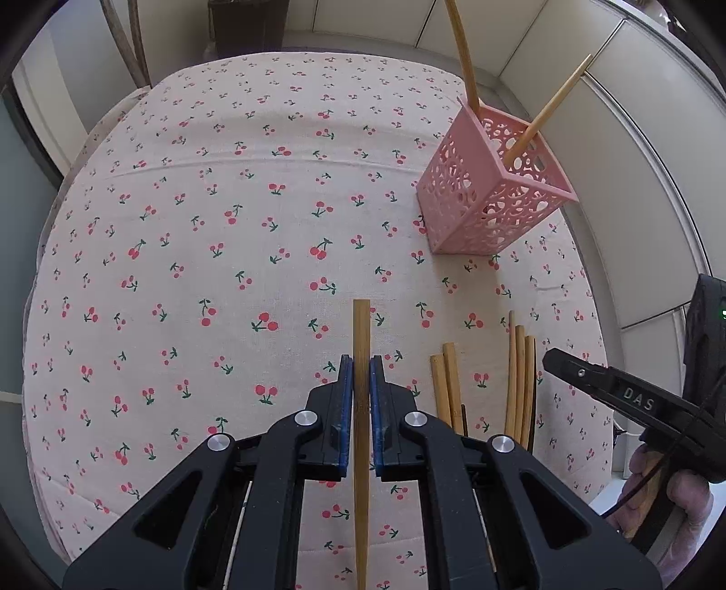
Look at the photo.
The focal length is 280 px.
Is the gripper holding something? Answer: Yes, a thin wooden stick is held between its jaws.
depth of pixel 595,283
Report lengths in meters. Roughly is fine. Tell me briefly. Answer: Depth: 0.62 m.
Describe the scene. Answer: A black gripper holds a thin wooden stick over a table covered with a white cherry-print cloth. A pink perforated holder with two sticks in it stands toward the upper right, and more sticks lie on the cloth below it. A gloved hand and a black device are at the right edge.
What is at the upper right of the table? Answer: A pink perforated holder with sticks in it.
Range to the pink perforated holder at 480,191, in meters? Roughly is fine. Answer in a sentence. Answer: It's roughly 0.14 m from the lens.
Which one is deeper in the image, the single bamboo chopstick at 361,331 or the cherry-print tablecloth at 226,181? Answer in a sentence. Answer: It's the cherry-print tablecloth.
